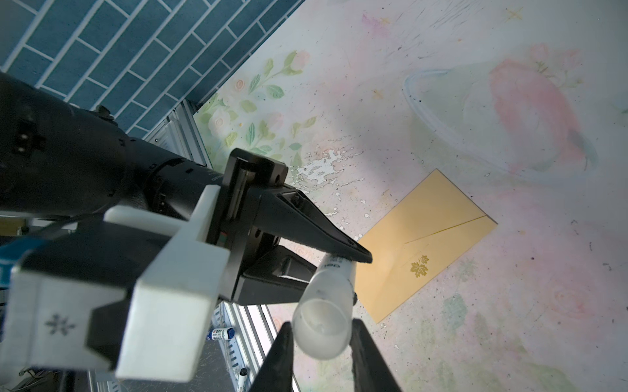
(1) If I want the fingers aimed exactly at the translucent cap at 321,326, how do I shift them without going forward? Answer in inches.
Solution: right: 0.1 in; up: 0.4 in
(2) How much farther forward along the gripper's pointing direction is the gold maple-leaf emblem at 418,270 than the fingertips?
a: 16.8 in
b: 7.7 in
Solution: b: 7.7 in
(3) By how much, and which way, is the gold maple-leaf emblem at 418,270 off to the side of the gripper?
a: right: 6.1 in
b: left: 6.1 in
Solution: a: right: 6.1 in
